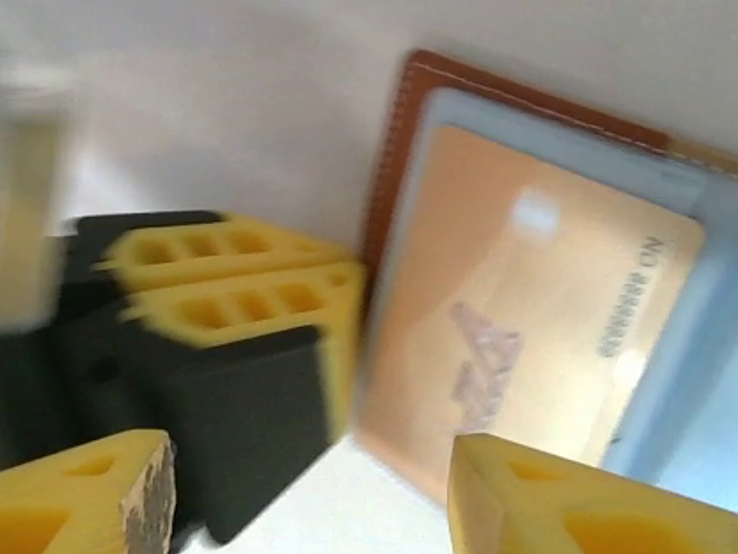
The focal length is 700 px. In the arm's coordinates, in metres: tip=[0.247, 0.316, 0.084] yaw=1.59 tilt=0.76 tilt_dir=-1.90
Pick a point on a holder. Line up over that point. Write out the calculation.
Holder: at (392, 151)
Spot straight below the gripper: (525, 324)
Gap right in the image ≈ -0.038 m
Gap up in the image ≈ 0.031 m
Image right, in the arm's axes = (cos(yaw), sin(yaw)) = (cos(1.59), sin(1.59)) = (-0.019, 1.000)
Image up, in the arm's axes = (-sin(yaw), cos(yaw)) = (-1.000, -0.019)
Move = gap right * image right + gap up * image up = -0.038 * (-0.019, 1.000) + 0.031 * (-1.000, -0.019) = (-0.030, -0.039) m
Target = tip + move = (0.247, 0.316) + (-0.030, -0.039) = (0.217, 0.277) m
Distance to move = sqrt((-0.030)^2 + (-0.039)^2) = 0.049 m
Lined up before moving (within 0.02 m)? 0.049 >= 0.02, so no
